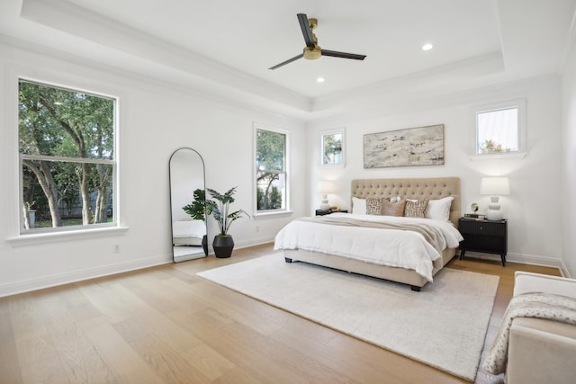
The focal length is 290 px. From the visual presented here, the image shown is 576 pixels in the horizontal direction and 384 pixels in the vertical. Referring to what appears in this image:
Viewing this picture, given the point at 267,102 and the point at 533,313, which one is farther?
the point at 267,102

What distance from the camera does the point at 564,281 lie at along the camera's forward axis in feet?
6.73

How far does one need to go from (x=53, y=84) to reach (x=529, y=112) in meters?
6.39

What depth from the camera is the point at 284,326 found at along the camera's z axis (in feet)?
7.87

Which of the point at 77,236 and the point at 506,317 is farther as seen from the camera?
the point at 77,236

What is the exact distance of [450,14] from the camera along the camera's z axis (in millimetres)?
3074

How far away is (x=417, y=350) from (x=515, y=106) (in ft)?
13.9

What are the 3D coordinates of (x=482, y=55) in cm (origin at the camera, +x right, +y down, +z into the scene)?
(274, -192, 406)

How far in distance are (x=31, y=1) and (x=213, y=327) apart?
3476 millimetres

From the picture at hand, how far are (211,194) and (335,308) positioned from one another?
9.58 ft

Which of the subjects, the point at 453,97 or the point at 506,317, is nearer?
the point at 506,317

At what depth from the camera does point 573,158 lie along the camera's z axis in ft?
9.93

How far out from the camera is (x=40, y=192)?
3369 millimetres

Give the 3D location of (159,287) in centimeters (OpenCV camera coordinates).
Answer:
(-149, 111, 334)

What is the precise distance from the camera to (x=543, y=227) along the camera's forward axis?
13.7 feet

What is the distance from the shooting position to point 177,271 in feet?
13.1

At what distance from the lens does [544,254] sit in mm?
4184

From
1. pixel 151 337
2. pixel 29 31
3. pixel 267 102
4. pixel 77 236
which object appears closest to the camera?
pixel 151 337

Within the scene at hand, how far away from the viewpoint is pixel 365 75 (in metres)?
4.76

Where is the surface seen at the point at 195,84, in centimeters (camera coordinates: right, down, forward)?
(-144, -167, 449)

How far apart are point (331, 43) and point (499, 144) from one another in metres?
3.08

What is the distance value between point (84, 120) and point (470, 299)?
16.2 feet

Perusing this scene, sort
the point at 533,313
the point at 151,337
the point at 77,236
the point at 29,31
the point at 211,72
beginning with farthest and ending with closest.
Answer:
1. the point at 211,72
2. the point at 77,236
3. the point at 29,31
4. the point at 151,337
5. the point at 533,313
